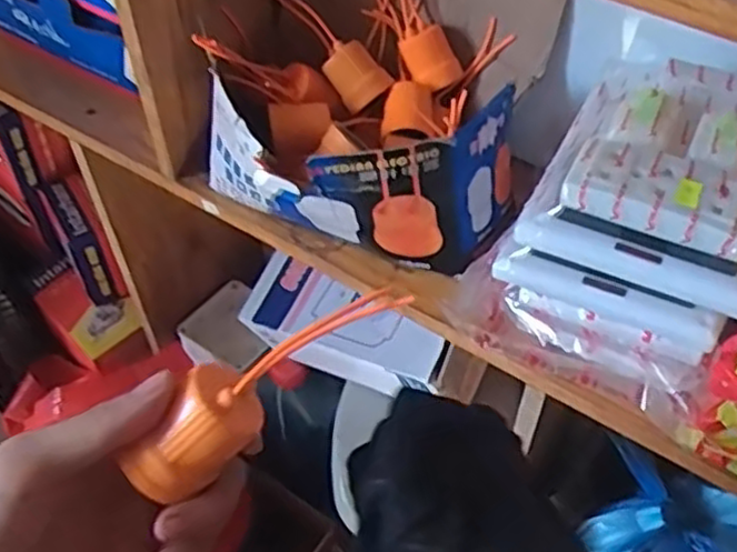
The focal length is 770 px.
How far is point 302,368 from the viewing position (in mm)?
874

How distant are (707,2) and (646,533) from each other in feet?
1.679

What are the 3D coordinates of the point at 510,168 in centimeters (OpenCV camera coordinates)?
(12.0, -8.9, 63.1)

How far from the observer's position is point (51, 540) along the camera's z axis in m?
0.324

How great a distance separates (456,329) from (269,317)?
286 mm

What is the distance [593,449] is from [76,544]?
22.15 inches

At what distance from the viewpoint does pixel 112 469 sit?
32.0 centimetres

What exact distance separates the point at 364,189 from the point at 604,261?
181 mm

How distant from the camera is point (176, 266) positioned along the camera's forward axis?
3.175ft

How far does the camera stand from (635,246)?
0.422 m

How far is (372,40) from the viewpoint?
0.656 m

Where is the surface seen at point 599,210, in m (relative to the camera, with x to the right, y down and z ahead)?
(0.129, -0.036, 0.417)

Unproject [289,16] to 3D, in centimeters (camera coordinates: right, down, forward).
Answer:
(-6.5, -22.1, 66.6)

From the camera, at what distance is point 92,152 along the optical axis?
30.00 inches

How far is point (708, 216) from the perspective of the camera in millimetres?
396

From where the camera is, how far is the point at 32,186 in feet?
3.356

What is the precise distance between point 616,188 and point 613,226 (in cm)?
2.1
